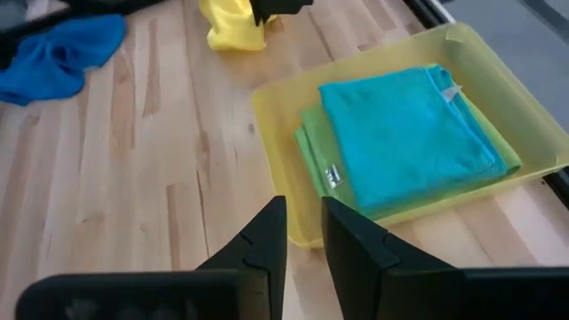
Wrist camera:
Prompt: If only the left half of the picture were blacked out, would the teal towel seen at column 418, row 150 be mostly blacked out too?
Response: no

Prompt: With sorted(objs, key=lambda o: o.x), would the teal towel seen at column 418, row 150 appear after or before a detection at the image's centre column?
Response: after

